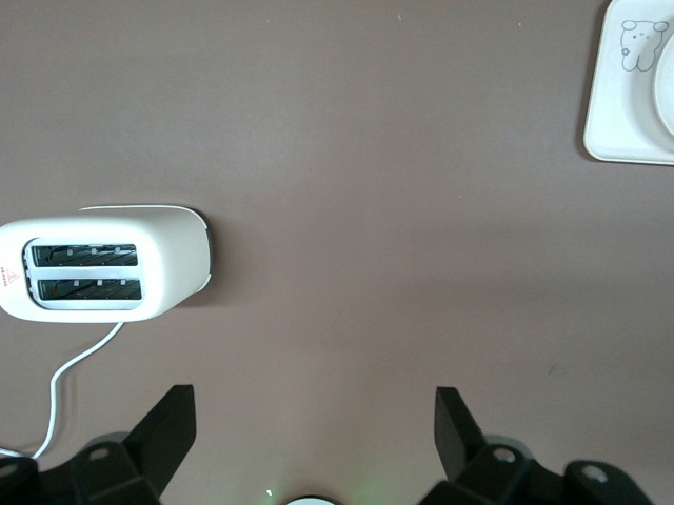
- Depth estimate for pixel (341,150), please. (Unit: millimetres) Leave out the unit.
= 595
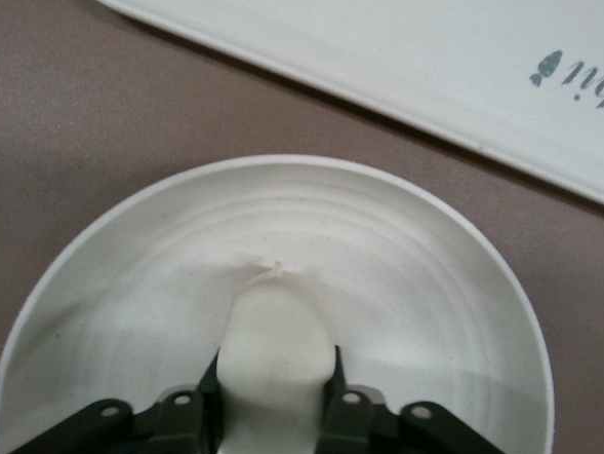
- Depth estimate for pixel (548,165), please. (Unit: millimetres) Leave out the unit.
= 163
